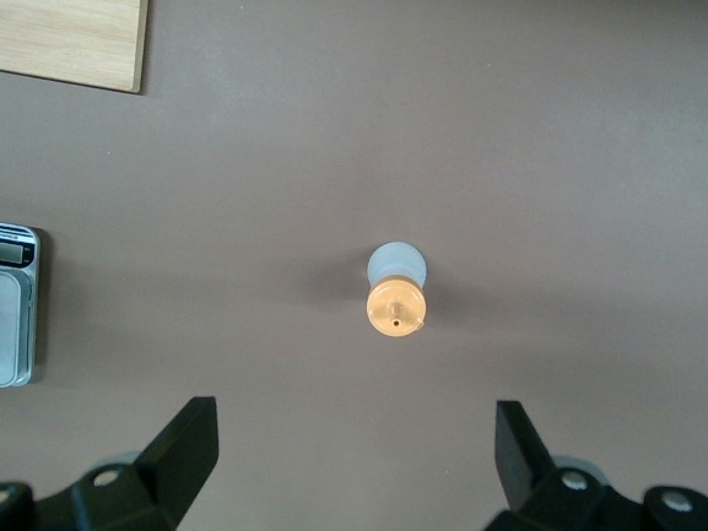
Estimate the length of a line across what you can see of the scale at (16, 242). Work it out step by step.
Real size ≈ 19.8 cm
Opposite edges: (18, 226), (18, 385)
Size in pixels = 385 − 226 = 159 px
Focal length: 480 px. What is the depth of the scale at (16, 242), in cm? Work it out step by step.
Depth = focal length × real size / size in pixels = 480 × 19.8 / 159 = 59.8 cm
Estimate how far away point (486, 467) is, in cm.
62.3
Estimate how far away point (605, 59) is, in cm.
54.2
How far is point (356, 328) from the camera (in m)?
0.595
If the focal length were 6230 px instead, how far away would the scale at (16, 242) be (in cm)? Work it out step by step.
Depth = focal length × real size / size in pixels = 6230 × 19.8 / 159 = 775.8 cm
